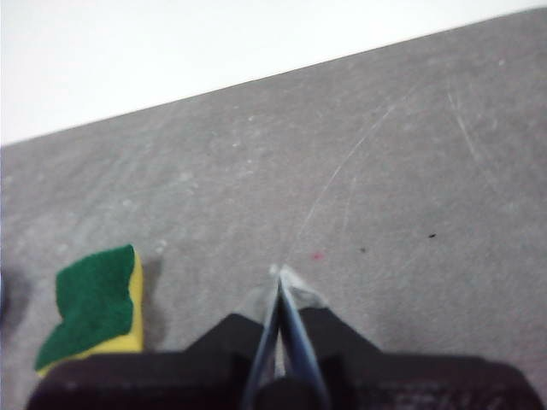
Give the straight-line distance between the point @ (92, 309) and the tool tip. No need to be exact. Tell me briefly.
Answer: Estimated at 21 cm.
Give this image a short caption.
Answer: Gripper near a green and yellow sponge-like block
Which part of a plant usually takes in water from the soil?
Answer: The roots
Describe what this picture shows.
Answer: A dark gripper reaches over a scratched grey surface, with a green and yellow sponge-like object at the left and a white area beyond the far edge.
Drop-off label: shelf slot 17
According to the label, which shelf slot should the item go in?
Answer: The item should go in shelf slot 17.
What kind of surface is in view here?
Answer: A scuffed grey flat surface
